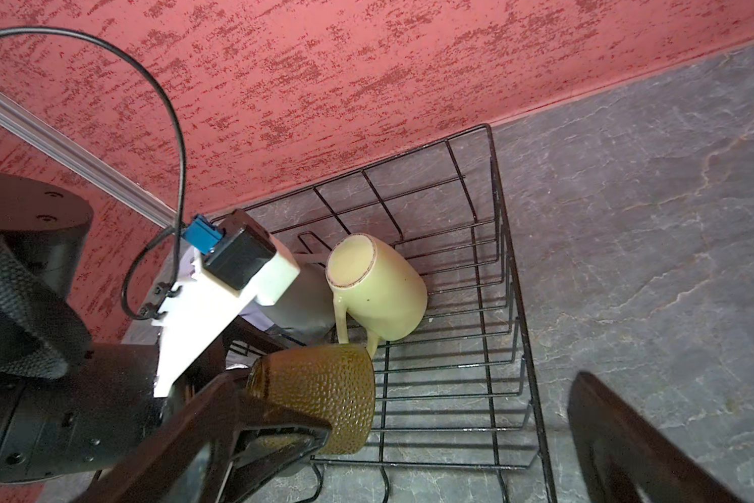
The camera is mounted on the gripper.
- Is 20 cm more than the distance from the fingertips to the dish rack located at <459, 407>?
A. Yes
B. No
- B.
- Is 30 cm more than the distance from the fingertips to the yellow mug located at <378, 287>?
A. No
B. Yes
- B.
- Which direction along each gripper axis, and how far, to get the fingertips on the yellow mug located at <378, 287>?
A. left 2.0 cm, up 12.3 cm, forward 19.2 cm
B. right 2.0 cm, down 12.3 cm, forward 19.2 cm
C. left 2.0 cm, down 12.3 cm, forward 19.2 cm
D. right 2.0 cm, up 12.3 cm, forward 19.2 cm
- C.
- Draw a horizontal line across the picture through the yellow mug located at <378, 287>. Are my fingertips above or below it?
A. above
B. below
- B.
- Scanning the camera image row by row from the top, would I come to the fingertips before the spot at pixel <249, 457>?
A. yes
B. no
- A.
